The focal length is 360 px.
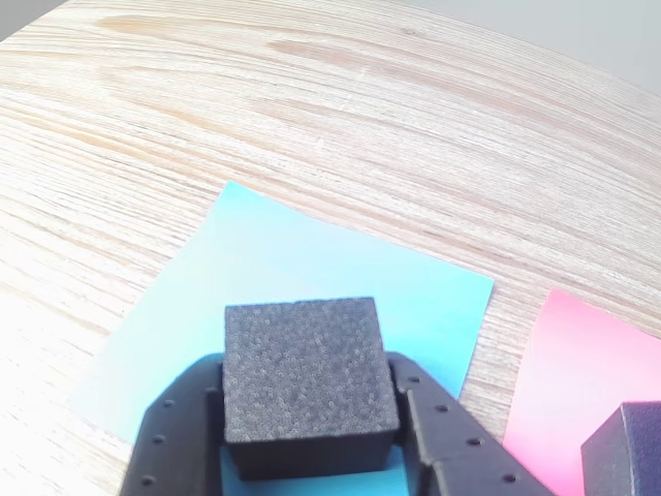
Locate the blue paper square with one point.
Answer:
[310,278]

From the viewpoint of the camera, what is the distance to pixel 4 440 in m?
0.109

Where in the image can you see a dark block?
(306,378)
